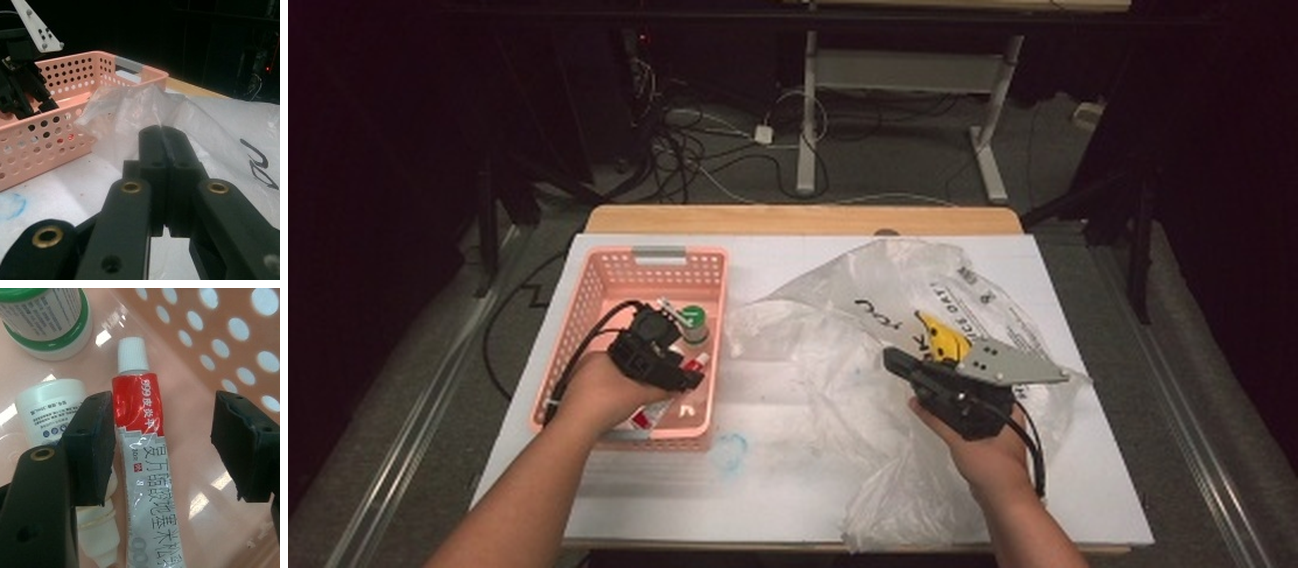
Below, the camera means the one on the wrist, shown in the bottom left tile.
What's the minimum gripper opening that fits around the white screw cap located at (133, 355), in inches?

My estimate is 0.5 in.

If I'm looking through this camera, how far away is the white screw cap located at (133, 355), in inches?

It's 4.5 in away.

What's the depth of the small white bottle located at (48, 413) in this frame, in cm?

Roughly 9.8 cm from the viewpoint.

